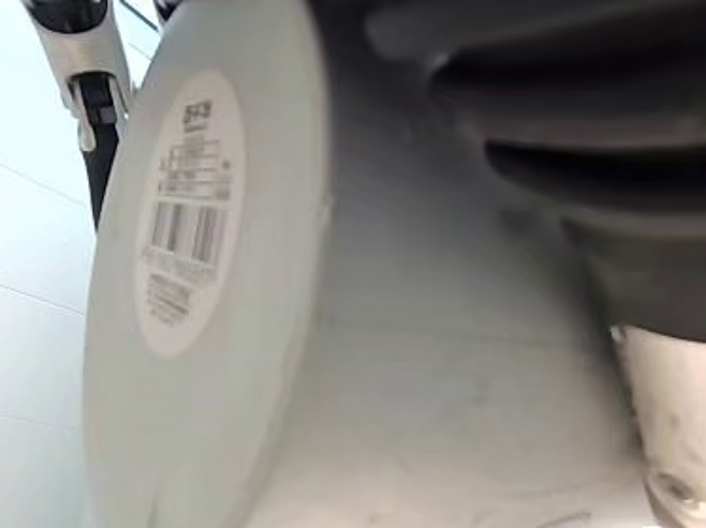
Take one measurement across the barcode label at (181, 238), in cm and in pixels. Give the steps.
True size ≈ 4.1 cm
Edges: (173, 358), (194, 74)
Apparent size = √((194 − 173)² + (358 − 74)²) = 285 px
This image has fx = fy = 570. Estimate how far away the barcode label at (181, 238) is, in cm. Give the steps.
Distance from the camera = focal length × true size ÷ apparent size = 570 × 4.1 ÷ 285 = 8.2 cm
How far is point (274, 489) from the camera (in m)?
0.062
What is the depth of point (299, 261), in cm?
6.3
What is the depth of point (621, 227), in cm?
6.4
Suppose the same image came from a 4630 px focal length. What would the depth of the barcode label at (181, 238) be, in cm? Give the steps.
Distance from the camera = focal length × true size ÷ apparent size = 4630 × 4.1 ÷ 285 = 66.6 cm
